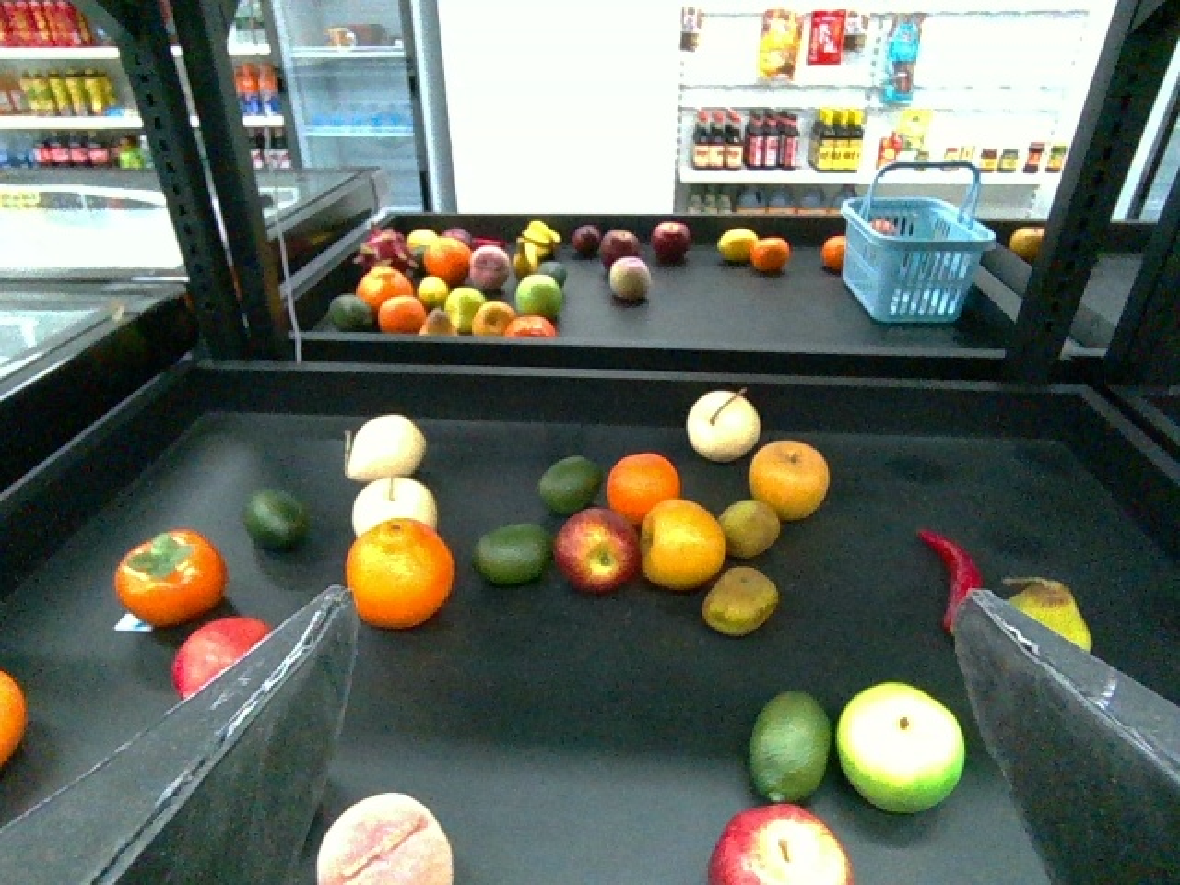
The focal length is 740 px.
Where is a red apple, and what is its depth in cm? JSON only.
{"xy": [596, 544], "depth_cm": 69.5}
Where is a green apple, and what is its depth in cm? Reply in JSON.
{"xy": [898, 742], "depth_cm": 50.4}
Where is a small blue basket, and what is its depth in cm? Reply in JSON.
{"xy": [911, 275], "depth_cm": 139.0}
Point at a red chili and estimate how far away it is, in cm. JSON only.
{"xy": [965, 572], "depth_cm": 71.4}
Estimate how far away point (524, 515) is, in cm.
83.6
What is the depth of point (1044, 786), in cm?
8.4
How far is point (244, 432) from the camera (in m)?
0.992
